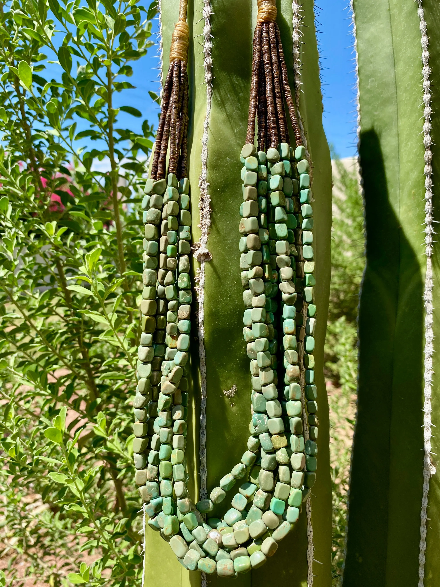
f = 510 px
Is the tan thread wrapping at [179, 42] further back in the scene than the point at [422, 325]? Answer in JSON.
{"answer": false}

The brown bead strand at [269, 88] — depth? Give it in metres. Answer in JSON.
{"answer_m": 0.279}

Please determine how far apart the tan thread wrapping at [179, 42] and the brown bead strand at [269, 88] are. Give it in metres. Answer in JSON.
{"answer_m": 0.062}

